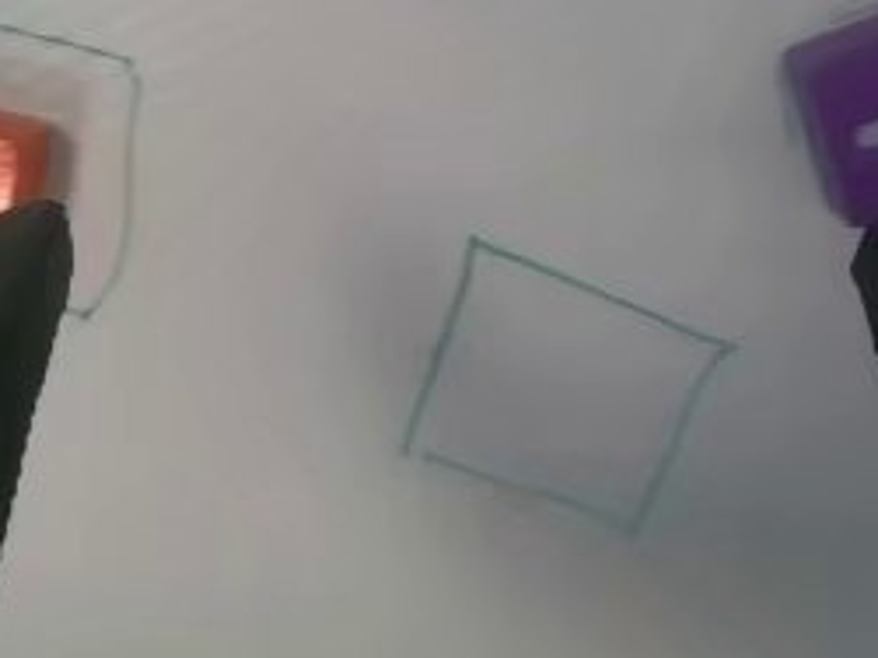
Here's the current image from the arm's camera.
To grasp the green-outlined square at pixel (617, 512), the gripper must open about 5.1 cm.
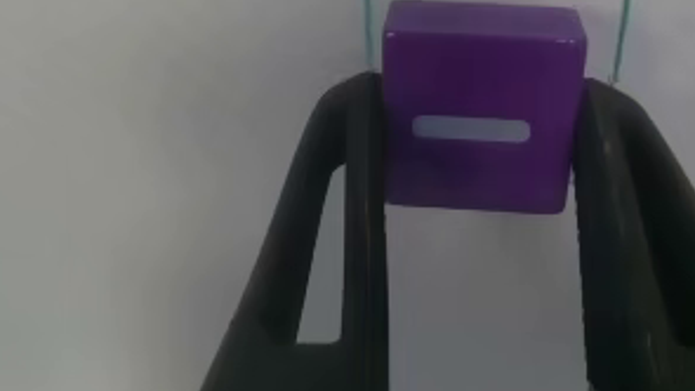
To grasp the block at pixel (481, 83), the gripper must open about 2.9 cm.
